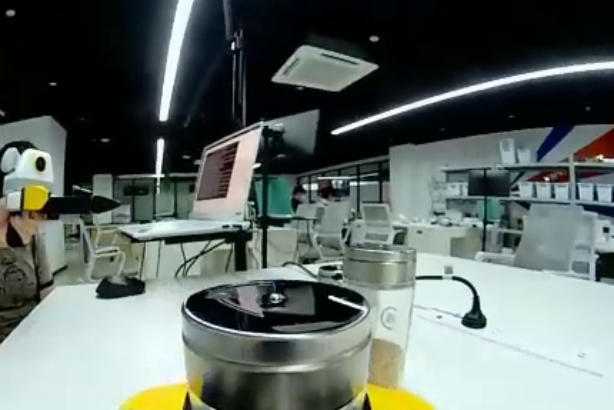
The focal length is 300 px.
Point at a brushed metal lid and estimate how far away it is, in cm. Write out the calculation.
Location: (383, 266)
Opposite edges: (378, 286), (380, 245)
Apparent size = √((380 - 378)² + (286 - 245)²) = 41 px
Real size ≈ 2.7 cm
Depth = focal length × real size / apparent size = 300 × 2.7 / 41 = 19.8 cm
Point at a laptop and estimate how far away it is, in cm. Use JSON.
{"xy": [227, 160], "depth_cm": 77.8}
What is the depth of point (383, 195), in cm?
511.8
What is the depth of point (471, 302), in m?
0.449
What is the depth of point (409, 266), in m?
0.194
